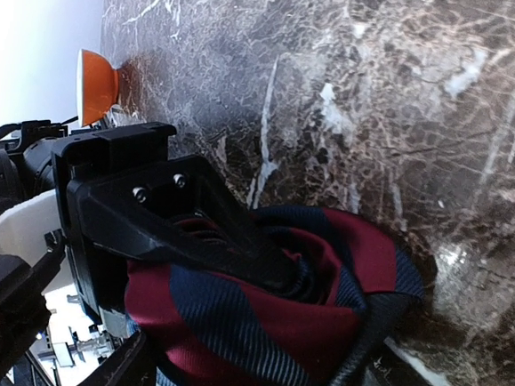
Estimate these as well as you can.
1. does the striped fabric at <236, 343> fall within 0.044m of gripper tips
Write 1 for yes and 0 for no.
1
